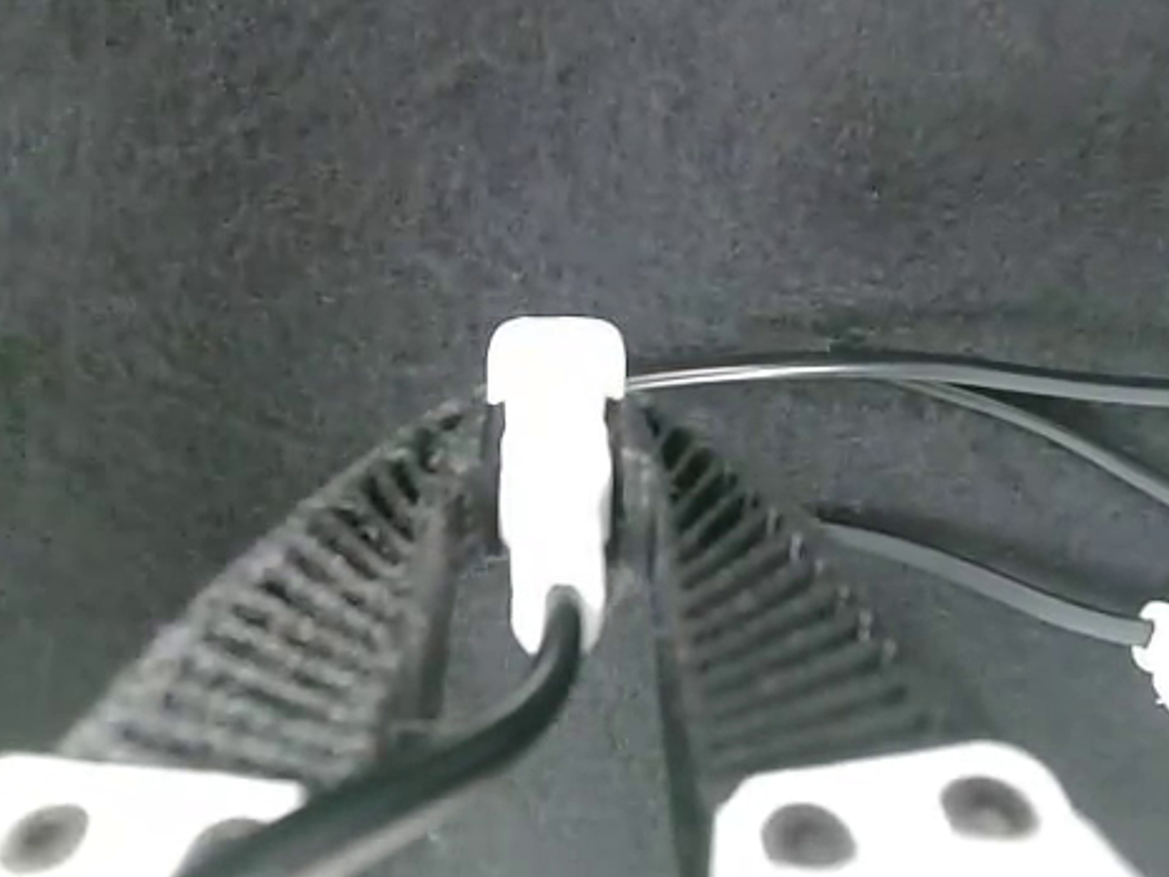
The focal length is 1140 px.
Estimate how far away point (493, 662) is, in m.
0.21
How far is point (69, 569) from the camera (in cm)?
21.3
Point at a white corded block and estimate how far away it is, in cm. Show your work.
Pixel: (554, 554)
Endpoints: (499, 484), (612, 484)
Size in the image = 612 - 499 = 113 px
True size ≈ 1.2 cm
Distance from the camera = focal length · true size / size in the image = 1140 · 1.2 / 113 = 12.1 cm
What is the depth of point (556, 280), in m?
0.19
